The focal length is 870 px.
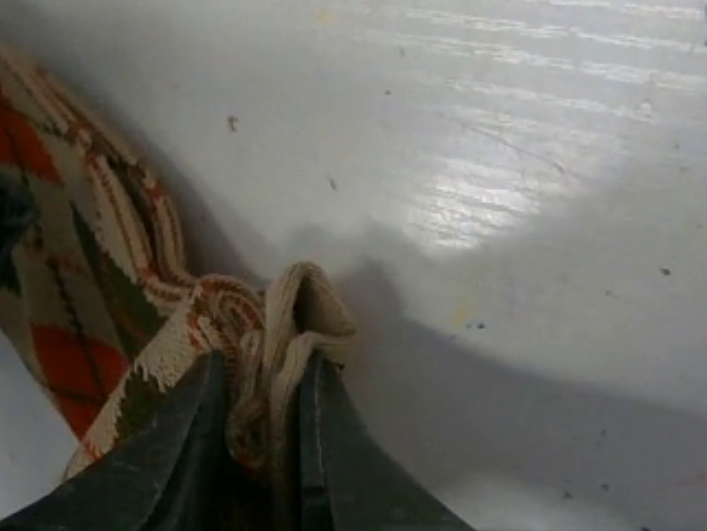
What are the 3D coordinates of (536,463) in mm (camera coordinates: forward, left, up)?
(147, -31, -33)

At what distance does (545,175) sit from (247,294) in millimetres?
55

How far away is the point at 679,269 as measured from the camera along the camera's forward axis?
0.12 metres

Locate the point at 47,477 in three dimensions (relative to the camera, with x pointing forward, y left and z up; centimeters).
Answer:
(24.3, 8.8, -6.1)

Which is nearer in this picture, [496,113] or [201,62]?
[496,113]

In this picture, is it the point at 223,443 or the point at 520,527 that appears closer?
the point at 223,443

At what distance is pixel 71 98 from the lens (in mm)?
182

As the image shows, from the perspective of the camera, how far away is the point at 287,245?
166mm

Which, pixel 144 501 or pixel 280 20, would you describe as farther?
pixel 280 20

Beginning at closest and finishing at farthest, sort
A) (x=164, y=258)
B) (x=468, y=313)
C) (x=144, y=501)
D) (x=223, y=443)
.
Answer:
(x=144, y=501), (x=223, y=443), (x=468, y=313), (x=164, y=258)

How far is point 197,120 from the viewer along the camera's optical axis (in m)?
0.17

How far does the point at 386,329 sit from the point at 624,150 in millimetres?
54

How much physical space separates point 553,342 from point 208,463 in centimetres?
6.2

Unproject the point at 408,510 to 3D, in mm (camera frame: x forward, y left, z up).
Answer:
(84, -5, -24)

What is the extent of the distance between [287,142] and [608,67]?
0.197 feet

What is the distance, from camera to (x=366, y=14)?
0.14 m

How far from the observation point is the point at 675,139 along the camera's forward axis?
12.1cm

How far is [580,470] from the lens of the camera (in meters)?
0.14

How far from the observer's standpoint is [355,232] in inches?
6.15

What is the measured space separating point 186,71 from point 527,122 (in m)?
0.07

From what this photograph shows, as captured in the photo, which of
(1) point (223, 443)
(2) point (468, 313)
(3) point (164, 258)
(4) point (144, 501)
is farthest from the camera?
(3) point (164, 258)

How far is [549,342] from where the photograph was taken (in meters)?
0.14

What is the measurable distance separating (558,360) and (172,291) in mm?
73
